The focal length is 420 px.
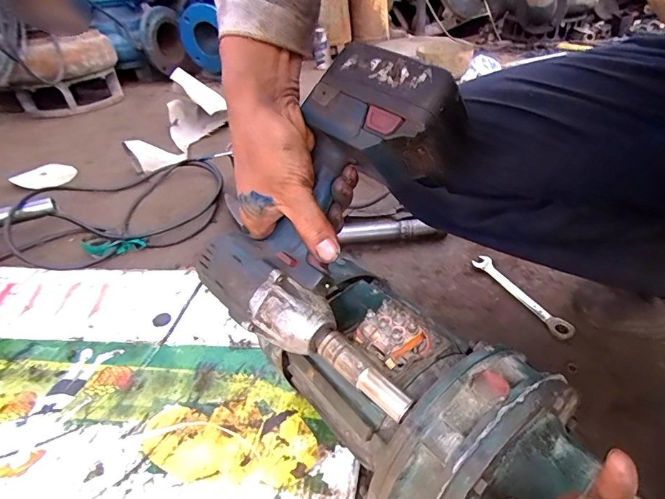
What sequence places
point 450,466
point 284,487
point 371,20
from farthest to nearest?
point 371,20
point 284,487
point 450,466

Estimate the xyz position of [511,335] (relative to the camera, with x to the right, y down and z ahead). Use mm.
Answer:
(223, 107, 500)

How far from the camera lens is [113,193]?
895mm

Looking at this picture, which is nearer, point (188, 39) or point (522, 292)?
point (522, 292)

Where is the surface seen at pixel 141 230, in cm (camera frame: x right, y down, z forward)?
(-32.9, -3.3, 76.2)

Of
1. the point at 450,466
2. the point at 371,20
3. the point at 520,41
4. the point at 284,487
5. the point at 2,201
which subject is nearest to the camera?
the point at 450,466

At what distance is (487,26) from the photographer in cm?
209.1

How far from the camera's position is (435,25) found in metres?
2.176

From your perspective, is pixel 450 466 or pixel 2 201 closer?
pixel 450 466

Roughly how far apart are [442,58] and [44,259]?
50.49 inches

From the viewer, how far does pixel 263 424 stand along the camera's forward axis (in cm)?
43.6

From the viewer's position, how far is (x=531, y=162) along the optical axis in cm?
38.5

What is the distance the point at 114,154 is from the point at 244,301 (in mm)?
892

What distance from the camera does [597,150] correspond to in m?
0.372

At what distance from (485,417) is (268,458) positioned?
0.247 meters

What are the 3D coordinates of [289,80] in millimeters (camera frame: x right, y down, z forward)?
(-34, -137, 344)

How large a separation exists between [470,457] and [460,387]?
0.042m

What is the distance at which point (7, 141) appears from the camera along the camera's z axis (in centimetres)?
112.8

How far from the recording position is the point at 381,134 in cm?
30.3

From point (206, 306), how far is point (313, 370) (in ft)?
0.962

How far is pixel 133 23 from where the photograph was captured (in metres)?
1.713

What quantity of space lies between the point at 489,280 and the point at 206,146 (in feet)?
2.685

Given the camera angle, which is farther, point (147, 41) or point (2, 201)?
point (147, 41)
